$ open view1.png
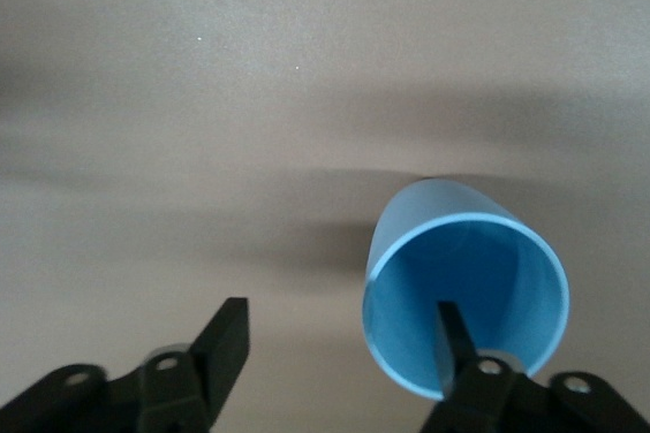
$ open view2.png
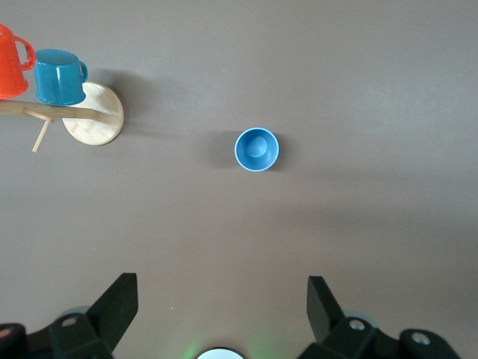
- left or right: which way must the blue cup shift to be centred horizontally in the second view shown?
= right
